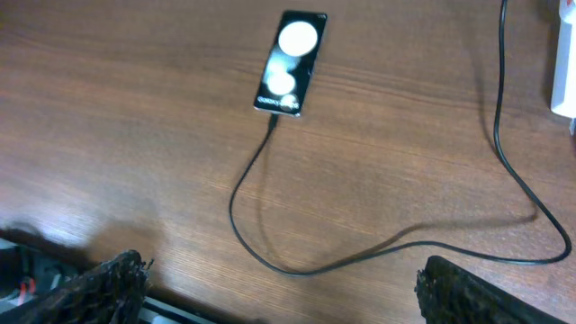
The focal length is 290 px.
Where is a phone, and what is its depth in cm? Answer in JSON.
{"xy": [289, 68], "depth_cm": 41.8}
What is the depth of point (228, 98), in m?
0.432
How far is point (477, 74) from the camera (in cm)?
36.8
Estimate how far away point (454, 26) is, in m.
0.391
